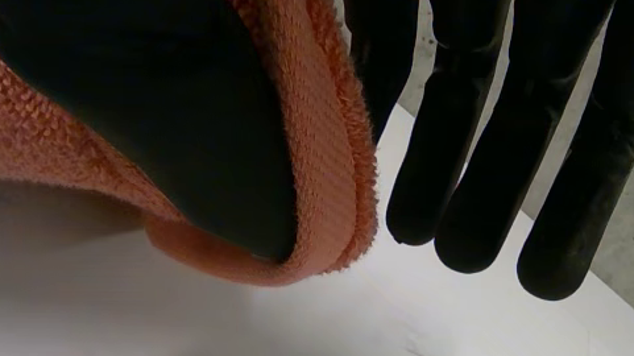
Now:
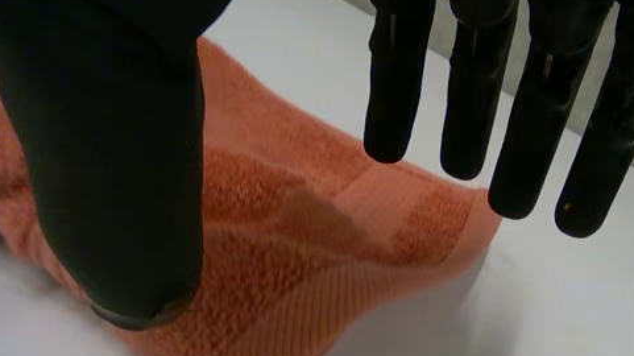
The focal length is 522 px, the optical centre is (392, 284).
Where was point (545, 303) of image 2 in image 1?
out of view
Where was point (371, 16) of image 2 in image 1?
hidden
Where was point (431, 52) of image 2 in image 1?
hidden
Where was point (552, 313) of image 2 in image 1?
out of view
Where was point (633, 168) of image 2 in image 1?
[604, 284]
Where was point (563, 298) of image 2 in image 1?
out of view
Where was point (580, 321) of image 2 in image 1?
out of view
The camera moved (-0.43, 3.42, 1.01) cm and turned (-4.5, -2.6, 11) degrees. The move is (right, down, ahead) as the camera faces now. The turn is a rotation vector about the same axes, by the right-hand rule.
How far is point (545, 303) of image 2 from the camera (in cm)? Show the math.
Same point in image 1: out of view, so can't triangulate
Estimated depth ≈ 25.6 cm
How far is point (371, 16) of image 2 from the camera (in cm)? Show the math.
Same point in image 1: hidden, so can't triangulate
Estimated depth ≈ 59.3 cm
